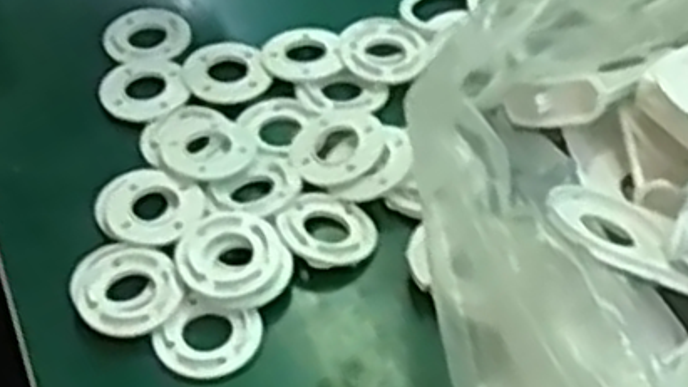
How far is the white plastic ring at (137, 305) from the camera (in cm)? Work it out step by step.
Edge pixels: (68, 291), (183, 291)
Actual span ≈ 4.9 cm
Span in the image = 183 − 68 = 115 px
Focal length ≈ 1100 px
Distance from the camera = focal length × actual span / span in the image = 1100 × 4.9 / 115 = 46.9 cm
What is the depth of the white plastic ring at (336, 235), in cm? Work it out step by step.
Edge pixels: (277, 230), (377, 230)
Actual span ≈ 4.4 cm
Span in the image = 377 − 277 = 100 px
Distance from the camera = focal length × actual span / span in the image = 1100 × 4.4 / 100 = 48.4 cm
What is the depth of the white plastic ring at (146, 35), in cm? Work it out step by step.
Edge pixels: (102, 38), (191, 31)
Actual span ≈ 4.7 cm
Span in the image = √((191 − 102)² + (38 − 31)²) = 89 px
Distance from the camera = focal length × actual span / span in the image = 1100 × 4.7 / 89 = 58.1 cm
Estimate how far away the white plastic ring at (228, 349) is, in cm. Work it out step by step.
Edge pixels: (150, 337), (263, 337)
Actual span ≈ 4.6 cm
Span in the image = 263 − 150 = 113 px
Distance from the camera = focal length × actual span / span in the image = 1100 × 4.6 / 113 = 44.8 cm
